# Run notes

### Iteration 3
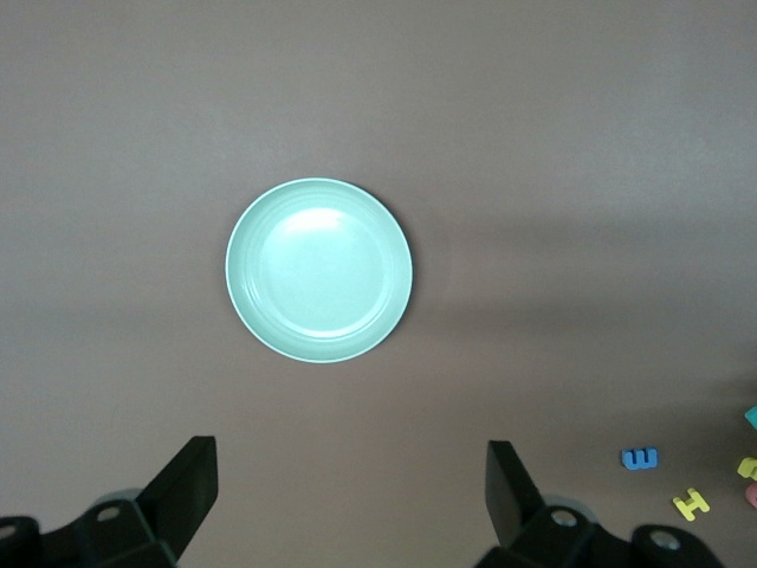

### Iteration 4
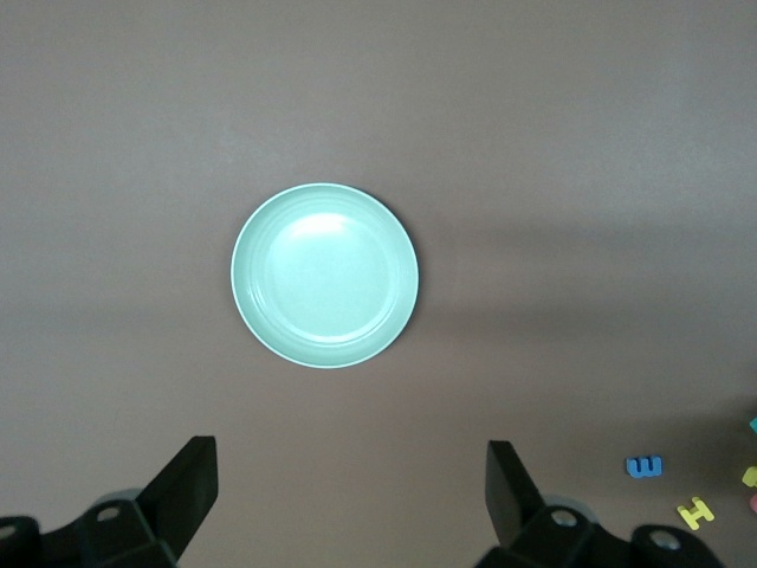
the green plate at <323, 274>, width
0.201 m or so.
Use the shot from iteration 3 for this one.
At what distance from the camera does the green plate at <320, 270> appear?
It's roughly 0.508 m from the lens.
